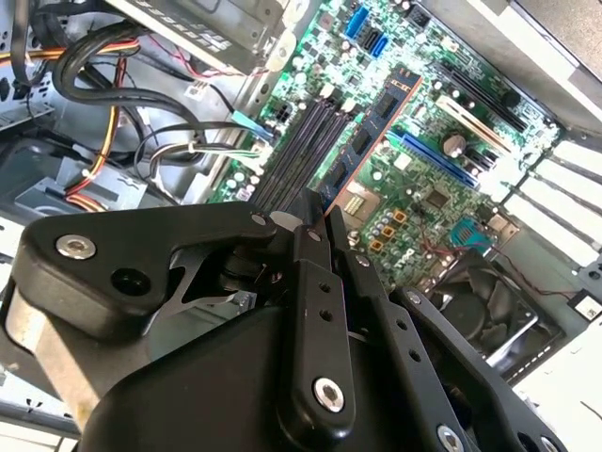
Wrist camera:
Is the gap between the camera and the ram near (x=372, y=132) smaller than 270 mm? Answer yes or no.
Yes
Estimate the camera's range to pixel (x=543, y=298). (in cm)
Estimated at 27.8 cm.
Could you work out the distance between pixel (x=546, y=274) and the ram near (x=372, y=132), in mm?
Best guess: 231 mm.
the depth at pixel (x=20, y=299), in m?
0.067 m from the camera.
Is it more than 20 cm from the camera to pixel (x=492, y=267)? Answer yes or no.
Yes
